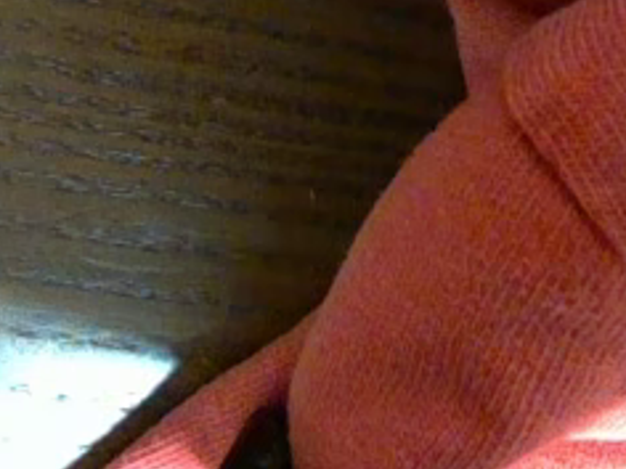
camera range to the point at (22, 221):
8.9 cm
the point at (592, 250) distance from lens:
8.0 cm
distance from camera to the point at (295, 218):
9.3 cm
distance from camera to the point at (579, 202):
7.8 cm
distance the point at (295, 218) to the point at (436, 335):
2.1 cm
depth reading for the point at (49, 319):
9.5 cm
